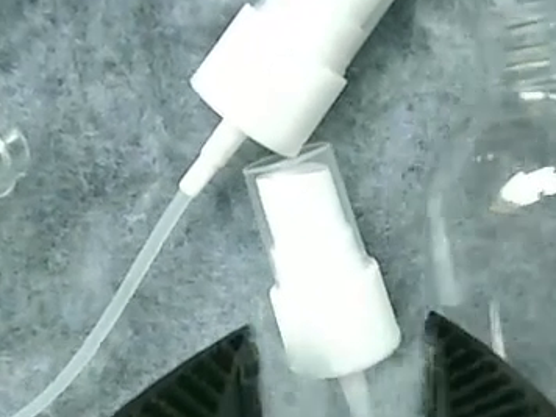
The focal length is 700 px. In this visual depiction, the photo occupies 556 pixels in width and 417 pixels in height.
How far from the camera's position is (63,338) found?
0.515 feet

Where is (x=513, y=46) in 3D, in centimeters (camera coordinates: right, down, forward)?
(4.3, -3.0, 12.9)

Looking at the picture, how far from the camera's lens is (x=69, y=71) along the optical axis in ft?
0.452

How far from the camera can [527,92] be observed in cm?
13.2

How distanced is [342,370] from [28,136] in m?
0.077

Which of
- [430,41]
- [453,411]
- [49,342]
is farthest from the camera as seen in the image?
[49,342]

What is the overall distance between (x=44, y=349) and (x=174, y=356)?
29mm

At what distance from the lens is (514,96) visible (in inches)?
5.20

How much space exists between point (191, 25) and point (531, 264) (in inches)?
3.24

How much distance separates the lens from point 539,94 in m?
0.132

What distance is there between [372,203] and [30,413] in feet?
0.307

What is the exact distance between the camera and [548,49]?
0.424 ft

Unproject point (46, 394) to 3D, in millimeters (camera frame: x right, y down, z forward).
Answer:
(-53, 43, 162)

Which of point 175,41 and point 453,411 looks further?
point 175,41

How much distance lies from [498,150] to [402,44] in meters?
0.028

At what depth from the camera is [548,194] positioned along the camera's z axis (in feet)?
0.452

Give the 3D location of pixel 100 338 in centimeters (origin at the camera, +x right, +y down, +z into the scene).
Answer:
(-3.9, 2.9, 15.6)

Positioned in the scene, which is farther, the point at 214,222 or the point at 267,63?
the point at 214,222

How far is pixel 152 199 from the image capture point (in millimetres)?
145

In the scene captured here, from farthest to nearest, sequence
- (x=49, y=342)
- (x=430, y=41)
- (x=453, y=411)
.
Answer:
(x=49, y=342), (x=430, y=41), (x=453, y=411)

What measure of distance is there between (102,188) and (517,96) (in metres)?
0.083

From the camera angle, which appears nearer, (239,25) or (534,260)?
(239,25)

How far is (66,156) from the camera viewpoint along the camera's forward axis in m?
0.144
